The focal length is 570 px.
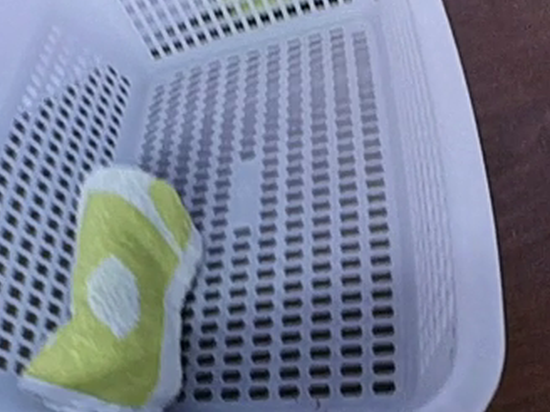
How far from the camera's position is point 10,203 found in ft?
1.020

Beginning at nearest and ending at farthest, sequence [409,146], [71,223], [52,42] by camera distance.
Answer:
1. [409,146]
2. [71,223]
3. [52,42]

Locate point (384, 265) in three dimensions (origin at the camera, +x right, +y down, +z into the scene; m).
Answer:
(0.057, 0.030, 0.288)

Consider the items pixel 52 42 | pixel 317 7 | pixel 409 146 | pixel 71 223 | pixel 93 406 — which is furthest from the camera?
pixel 317 7

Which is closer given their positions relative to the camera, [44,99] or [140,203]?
[140,203]

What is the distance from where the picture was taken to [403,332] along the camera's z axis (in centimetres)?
26.7

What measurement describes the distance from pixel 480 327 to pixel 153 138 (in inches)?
11.87

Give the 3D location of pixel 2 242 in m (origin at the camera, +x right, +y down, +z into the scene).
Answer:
(-0.154, 0.018, 0.296)

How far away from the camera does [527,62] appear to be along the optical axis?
0.331 m

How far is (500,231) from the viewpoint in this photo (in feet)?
0.919

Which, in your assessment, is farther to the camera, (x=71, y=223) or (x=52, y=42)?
(x=52, y=42)

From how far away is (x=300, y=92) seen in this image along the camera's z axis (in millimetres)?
374

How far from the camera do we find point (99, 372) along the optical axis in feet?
0.815

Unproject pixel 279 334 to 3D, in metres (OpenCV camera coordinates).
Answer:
(0.003, 0.065, 0.287)

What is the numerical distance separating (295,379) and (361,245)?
3.08 inches

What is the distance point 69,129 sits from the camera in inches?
14.28

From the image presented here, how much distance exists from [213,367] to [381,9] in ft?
0.842

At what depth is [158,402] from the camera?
0.265m

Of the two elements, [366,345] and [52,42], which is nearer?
[366,345]

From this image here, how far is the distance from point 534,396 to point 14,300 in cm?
27.3

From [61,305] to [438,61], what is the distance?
24.5cm

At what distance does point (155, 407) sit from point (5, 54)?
381mm

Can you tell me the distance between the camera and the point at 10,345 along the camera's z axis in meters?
0.280
